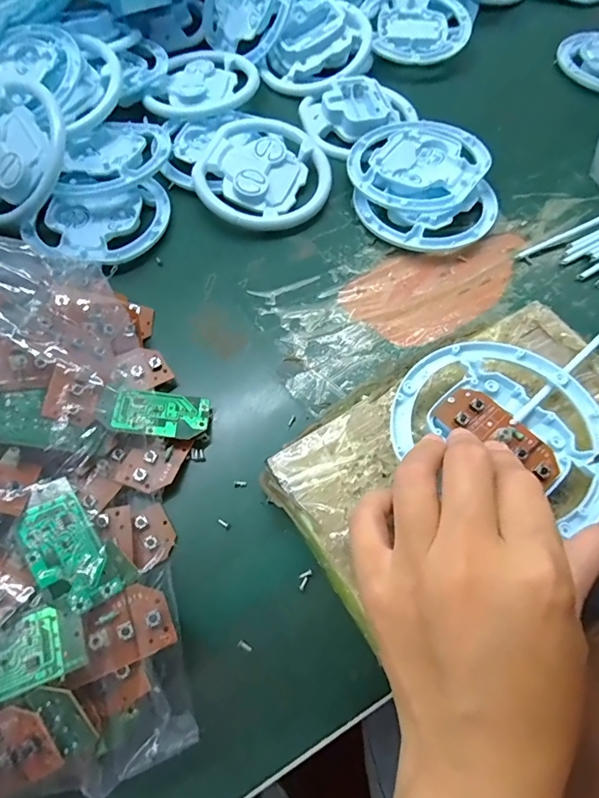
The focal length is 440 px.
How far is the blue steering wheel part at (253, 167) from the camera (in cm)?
34.1
